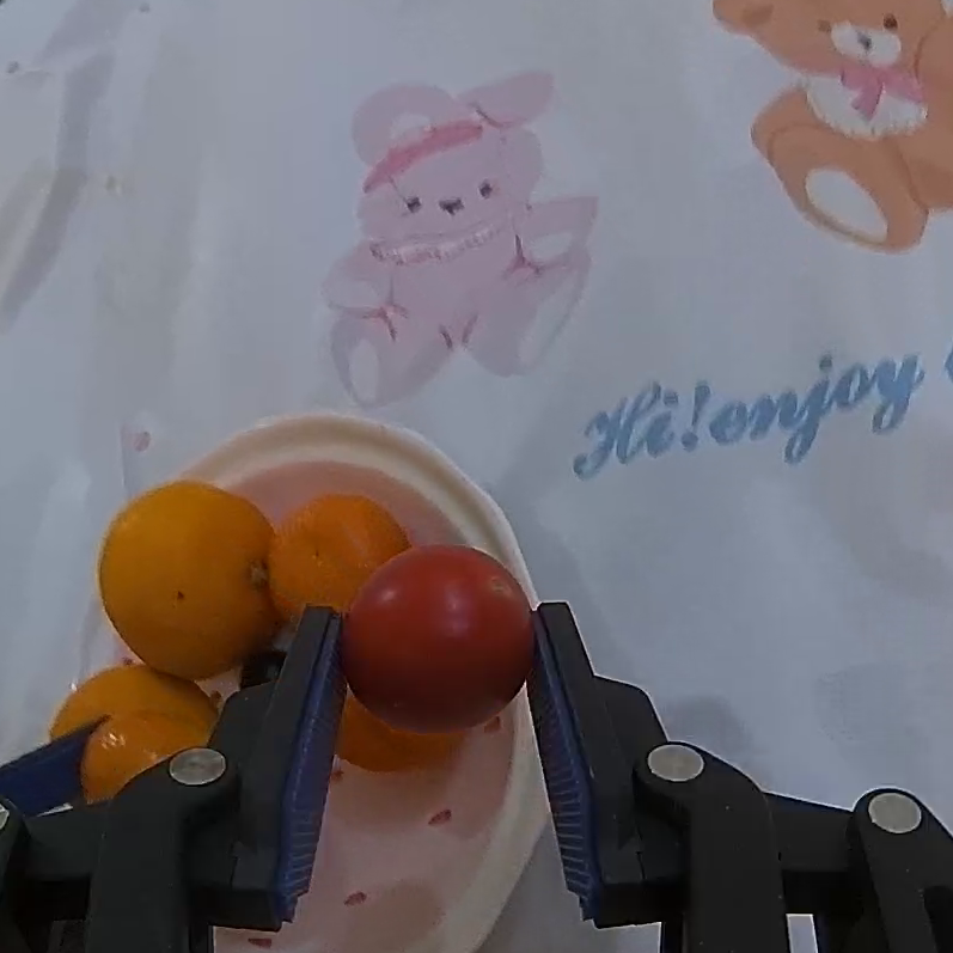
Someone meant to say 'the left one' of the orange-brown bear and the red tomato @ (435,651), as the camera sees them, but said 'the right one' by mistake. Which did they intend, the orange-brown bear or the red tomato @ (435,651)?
the red tomato
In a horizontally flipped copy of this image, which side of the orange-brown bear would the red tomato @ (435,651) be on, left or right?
right
